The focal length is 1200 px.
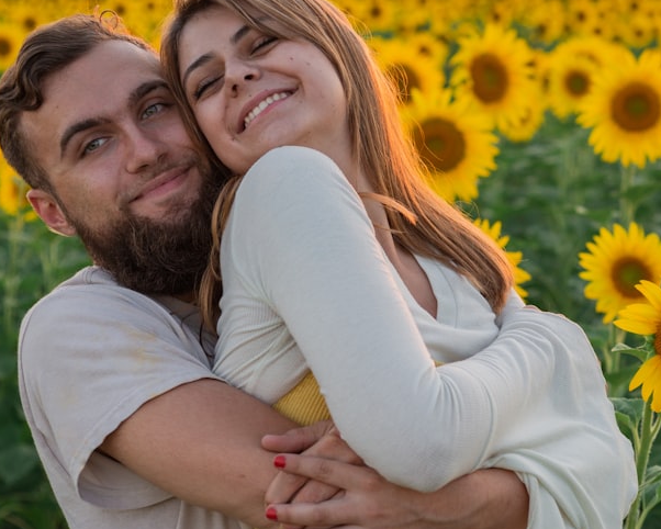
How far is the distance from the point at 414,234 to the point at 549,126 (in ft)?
17.9

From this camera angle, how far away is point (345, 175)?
215cm

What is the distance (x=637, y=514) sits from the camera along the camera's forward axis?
222 centimetres

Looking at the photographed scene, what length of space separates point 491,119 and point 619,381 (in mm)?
3314

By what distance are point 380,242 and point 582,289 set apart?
2.72 metres

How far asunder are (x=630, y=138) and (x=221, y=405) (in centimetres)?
340

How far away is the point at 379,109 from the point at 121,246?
56 centimetres

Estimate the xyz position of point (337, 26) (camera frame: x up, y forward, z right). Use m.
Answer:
(0.45, 2.32, 0.01)

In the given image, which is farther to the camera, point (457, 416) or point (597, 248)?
point (597, 248)

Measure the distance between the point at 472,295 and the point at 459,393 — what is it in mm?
443

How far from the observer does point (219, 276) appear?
85.1 inches

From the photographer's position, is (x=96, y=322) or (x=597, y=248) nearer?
(x=96, y=322)

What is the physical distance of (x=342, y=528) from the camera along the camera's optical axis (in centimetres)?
176

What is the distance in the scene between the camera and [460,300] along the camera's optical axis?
2.05 metres

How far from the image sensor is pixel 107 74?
2.40 meters

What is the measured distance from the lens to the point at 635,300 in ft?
10.1

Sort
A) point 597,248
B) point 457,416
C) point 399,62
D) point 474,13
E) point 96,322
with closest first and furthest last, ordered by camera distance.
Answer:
point 457,416
point 96,322
point 597,248
point 399,62
point 474,13

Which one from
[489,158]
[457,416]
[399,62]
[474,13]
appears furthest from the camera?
[474,13]

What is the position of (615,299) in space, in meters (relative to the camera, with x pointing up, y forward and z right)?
(-0.09, 3.10, 0.74)

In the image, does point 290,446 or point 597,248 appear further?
point 597,248

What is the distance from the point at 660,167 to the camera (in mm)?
6103

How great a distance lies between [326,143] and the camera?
7.05 feet

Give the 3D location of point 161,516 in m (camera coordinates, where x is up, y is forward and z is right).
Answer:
(-0.43, 2.05, -0.29)
